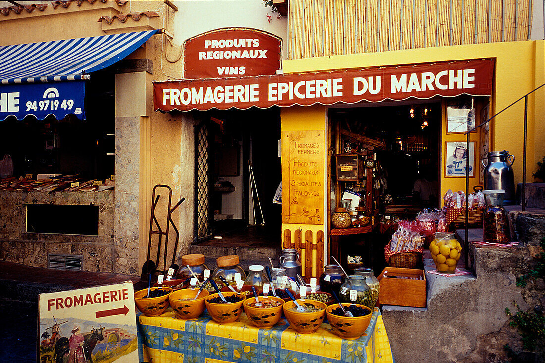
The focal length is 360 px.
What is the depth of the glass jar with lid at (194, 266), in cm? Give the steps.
Endpoints: (178, 269), (207, 268)
Real size ≈ 28.8 cm
Size in the image = sqrt((207 - 178)^2 + (269 - 268)^2) = 29 px
Distance from the camera = focal length * real size / size in the image = 360 * 28.8 / 29 = 357.5 cm
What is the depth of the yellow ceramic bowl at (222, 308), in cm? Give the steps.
Endpoints: (205, 298), (245, 298)
Real size ≈ 31.2 cm
Size in the image = 245 - 205 = 40 px
Distance from the camera = focal length * real size / size in the image = 360 * 31.2 / 40 = 280.8 cm
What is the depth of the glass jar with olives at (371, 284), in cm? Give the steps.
Endpoints: (355, 268), (374, 306)
Real size ≈ 35.7 cm
Size in the image = sqrt((374 - 355)^2 + (306 - 268)^2) = 42 px
Distance from the camera = focal length * real size / size in the image = 360 * 35.7 / 42 = 306.0 cm
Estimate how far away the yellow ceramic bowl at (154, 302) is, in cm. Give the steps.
Endpoints: (135, 301), (169, 301)
Real size ≈ 27.9 cm
Size in the image = 169 - 135 = 34 px
Distance from the camera = focal length * real size / size in the image = 360 * 27.9 / 34 = 295.4 cm
